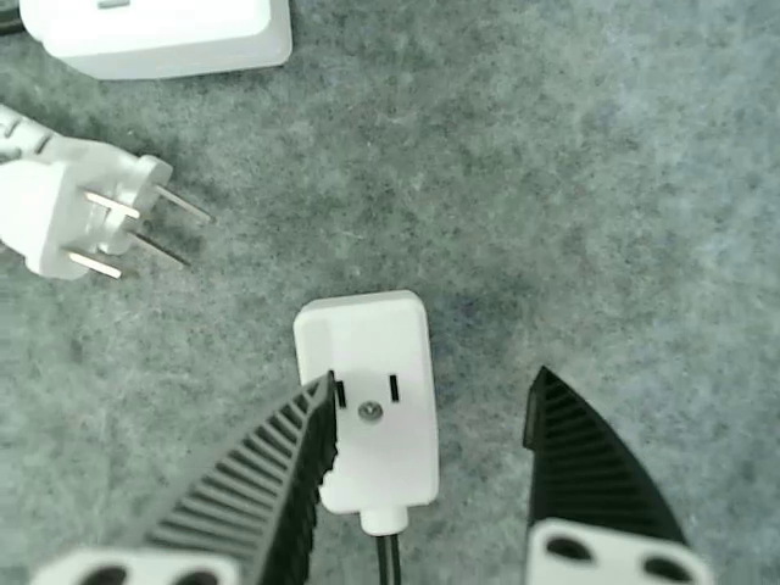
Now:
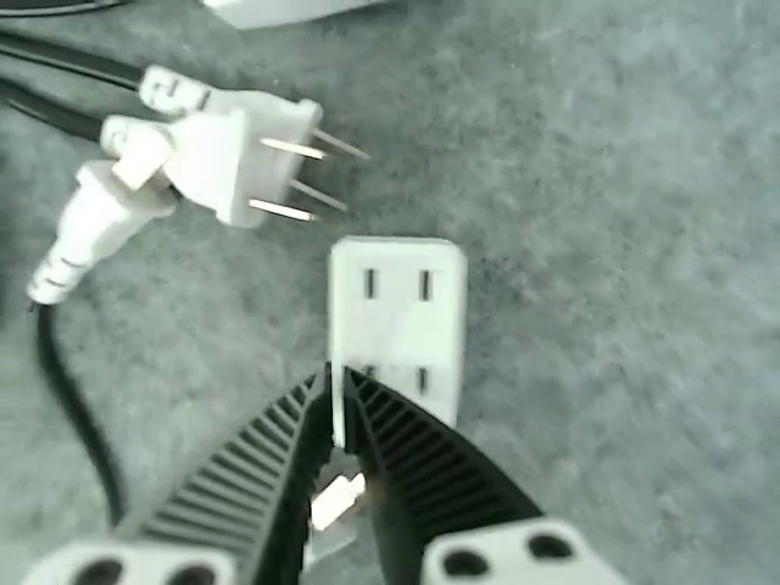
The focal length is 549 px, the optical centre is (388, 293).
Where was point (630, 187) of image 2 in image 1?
[476, 272]
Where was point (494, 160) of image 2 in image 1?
[345, 232]
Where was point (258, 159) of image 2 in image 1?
[84, 210]
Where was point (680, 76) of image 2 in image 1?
[529, 172]
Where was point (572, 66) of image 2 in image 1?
[426, 152]
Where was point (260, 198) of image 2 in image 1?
[77, 249]
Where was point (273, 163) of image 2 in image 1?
[103, 215]
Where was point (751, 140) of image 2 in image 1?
[593, 239]
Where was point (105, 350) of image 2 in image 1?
out of view
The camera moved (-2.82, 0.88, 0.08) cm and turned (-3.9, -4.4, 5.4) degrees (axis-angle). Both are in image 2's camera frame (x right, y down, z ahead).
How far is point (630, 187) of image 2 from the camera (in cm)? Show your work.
Match in image 1: (476, 272)
Lens distortion: small
With the camera's turn undone = (476, 272) rotated by (3.9, 4.4, -5.4) degrees = (516, 223)
Disparity in x = 516 − 630 = -114 px
Pixels from centre = 516 − 388 = 128 px
Depth = (focal length × move right − pixels from centre × move ahead) ÷ disparity = (549 × (-2.82) − 128 × 0.08) ÷ (-114) = (-1548.18 − 10.24) ÷ (-114) = -1558.42 ÷ (-114) = 13.7 cm
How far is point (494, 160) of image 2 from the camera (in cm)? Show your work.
Match in image 1: (345, 232)
Lens distortion: small
With the camera's turn undone = (345, 232) rotated by (3.9, 4.4, -5.4) degrees = (380, 197)
Disparity in x = 380 − 494 = -114 px
Pixels from centre = 380 − 388 = -8 px
Depth = (focal length × move right − pixels from centre × move ahead) ÷ disparity = (549 × (-2.82) − (-8) × 0.08) ÷ (-114) = (-1548.18 − (-0.64)) ÷ (-114) = -1547.54 ÷ (-114) = 13.6 cm
